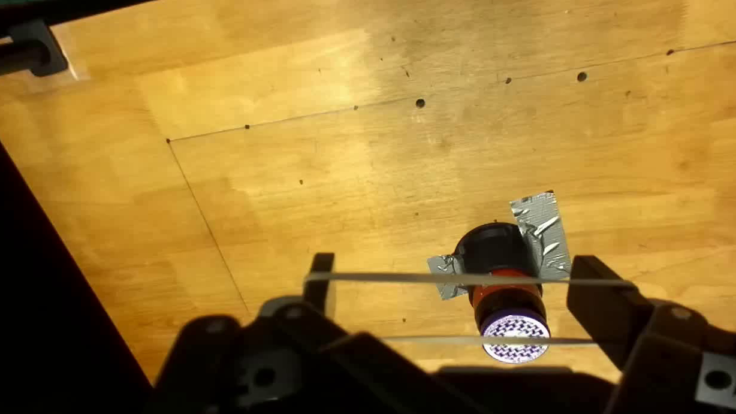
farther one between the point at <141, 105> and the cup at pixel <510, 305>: point at <141, 105>
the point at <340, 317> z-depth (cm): 63.0
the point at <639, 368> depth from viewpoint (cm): 8.6
